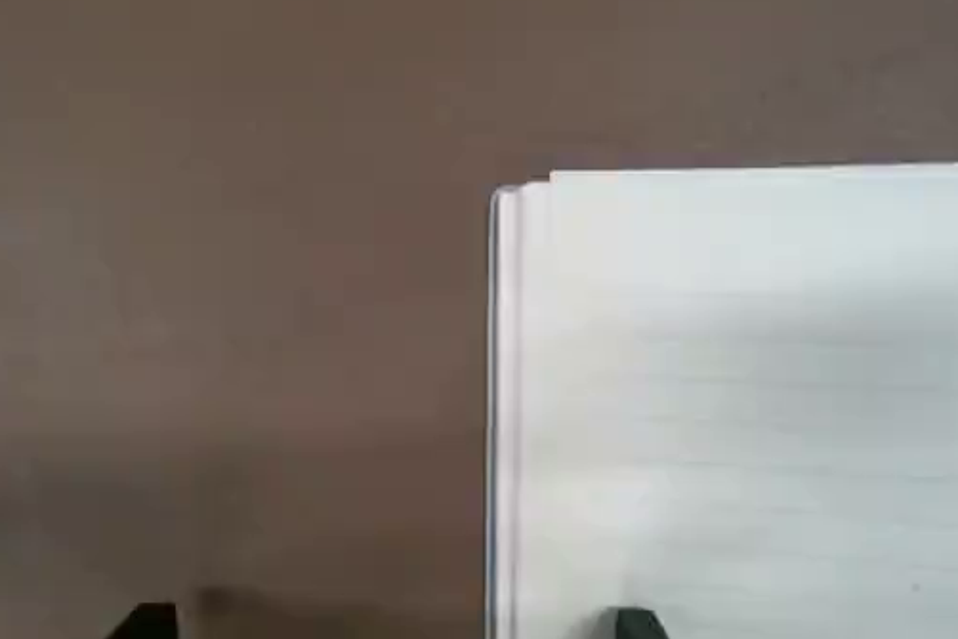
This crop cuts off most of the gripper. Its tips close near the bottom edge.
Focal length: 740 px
[request] If I want the fingers aimed exactly at the notebook at (779, 479), how do I shift them without going forward?
[reply] Right: 2.9 in, up: 1.3 in
